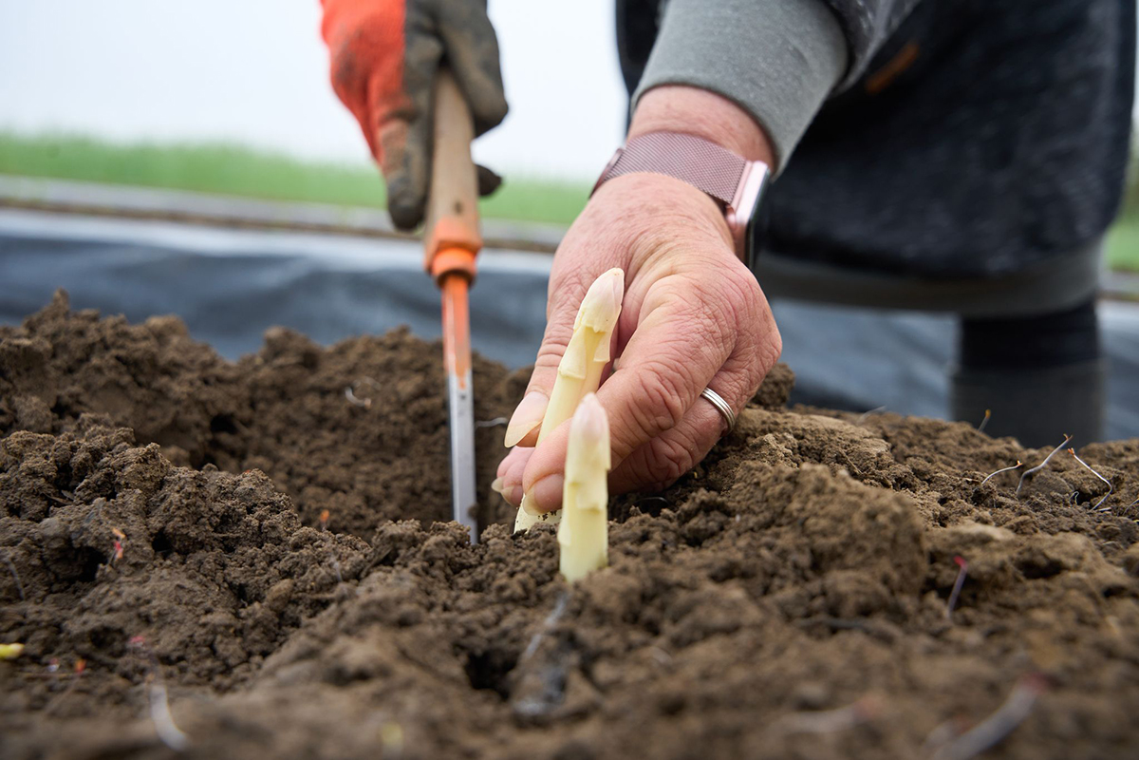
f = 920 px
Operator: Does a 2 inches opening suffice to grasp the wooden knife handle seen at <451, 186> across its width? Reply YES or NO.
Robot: YES
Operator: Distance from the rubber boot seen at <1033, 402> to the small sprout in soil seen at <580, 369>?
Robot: They're about 19.7 inches apart.
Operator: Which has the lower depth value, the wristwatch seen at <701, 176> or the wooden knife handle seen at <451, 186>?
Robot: The wristwatch is closest.
